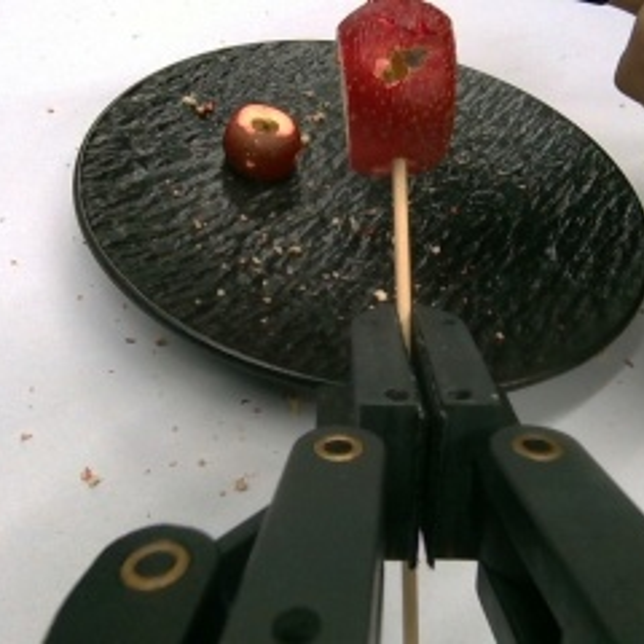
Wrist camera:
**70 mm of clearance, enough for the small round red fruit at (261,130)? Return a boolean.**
True

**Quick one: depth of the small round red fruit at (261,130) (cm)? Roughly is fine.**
It's 22 cm away.

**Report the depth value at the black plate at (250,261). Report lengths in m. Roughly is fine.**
It's roughly 0.19 m from the lens.

